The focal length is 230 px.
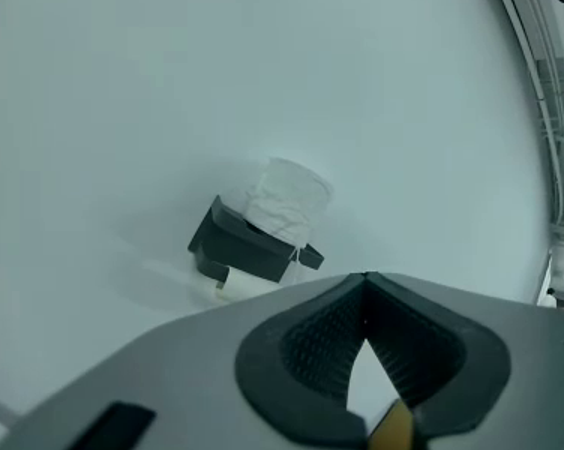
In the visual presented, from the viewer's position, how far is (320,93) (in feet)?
1.16

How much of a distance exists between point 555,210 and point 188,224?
4.01 metres

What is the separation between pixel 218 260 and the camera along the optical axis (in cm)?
31.5

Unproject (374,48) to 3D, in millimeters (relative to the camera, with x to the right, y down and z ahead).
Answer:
(174, -368, 352)

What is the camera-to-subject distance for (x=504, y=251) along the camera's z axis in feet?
3.12

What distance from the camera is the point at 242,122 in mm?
330

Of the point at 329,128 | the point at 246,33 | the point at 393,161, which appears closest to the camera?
the point at 246,33

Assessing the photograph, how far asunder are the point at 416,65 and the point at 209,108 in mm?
495

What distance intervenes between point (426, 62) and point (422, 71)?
0.04m

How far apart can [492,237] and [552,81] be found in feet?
4.09

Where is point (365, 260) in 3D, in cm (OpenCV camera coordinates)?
(18.3, 8.6, 49.9)

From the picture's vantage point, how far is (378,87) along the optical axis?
384mm

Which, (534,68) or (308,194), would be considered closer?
(308,194)

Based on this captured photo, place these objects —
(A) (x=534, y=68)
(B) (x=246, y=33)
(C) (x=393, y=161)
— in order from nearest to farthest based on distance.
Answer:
(B) (x=246, y=33), (C) (x=393, y=161), (A) (x=534, y=68)

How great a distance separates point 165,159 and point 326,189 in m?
0.23

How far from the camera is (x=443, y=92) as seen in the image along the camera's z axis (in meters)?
0.45

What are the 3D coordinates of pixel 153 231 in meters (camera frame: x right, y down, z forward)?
(-0.187, 0.016, 0.339)

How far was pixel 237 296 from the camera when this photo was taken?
31.0cm

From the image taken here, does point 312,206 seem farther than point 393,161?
No

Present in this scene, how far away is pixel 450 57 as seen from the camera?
0.43 meters

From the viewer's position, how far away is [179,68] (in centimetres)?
27.8

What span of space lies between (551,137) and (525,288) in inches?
72.08
